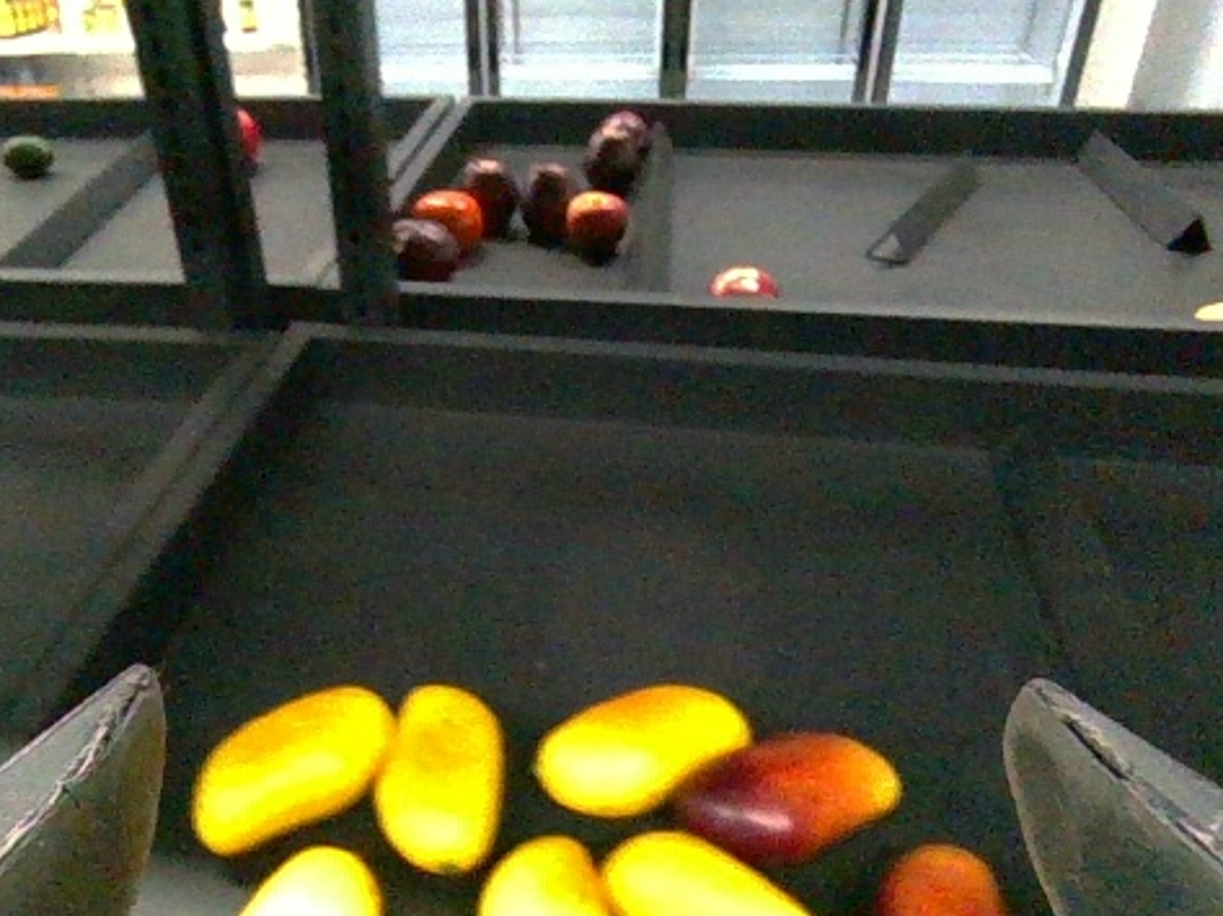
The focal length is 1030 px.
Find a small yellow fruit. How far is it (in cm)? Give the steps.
Position in the image: (611, 764)
Edge pixels: (610, 700), (671, 793)
Span in pixels = sqrt((671 - 610)^2 + (793 - 700)^2) = 111 px
Physical span ≈ 6.0 cm
Distance from the camera = focal length * physical span / span in pixels = 1030 * 6.0 / 111 = 55.7 cm
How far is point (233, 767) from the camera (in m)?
0.541
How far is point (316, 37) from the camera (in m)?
0.810
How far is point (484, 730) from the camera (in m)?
0.577
